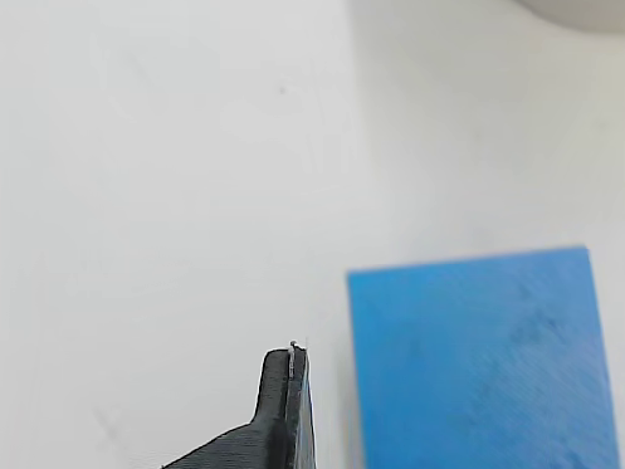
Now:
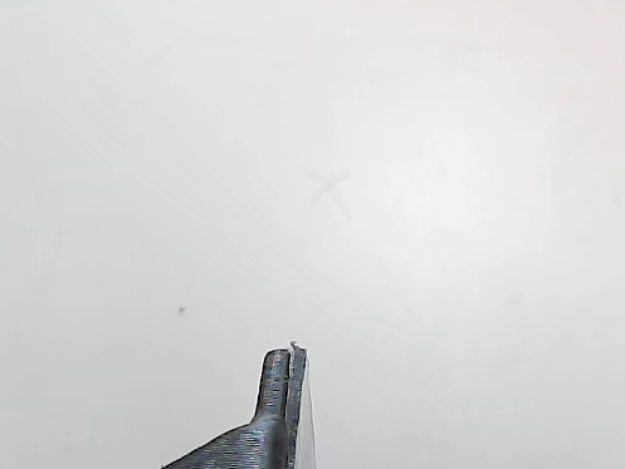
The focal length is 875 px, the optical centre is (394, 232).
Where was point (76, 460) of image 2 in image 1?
out of view
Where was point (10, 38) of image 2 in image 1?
out of view
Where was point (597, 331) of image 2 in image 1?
out of view
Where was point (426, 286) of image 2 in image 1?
out of view
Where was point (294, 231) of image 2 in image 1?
out of view
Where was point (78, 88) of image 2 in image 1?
out of view
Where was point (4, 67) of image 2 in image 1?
out of view
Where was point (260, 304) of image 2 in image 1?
out of view
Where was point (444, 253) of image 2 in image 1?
out of view
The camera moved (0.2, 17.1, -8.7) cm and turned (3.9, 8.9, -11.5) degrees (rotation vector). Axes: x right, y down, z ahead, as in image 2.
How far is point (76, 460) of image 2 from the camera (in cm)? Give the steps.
In image 1: out of view, so can't triangulate
Estimated depth ≈ 19.7 cm
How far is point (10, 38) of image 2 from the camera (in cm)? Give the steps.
In image 1: out of view, so can't triangulate
Estimated depth ≈ 24.1 cm
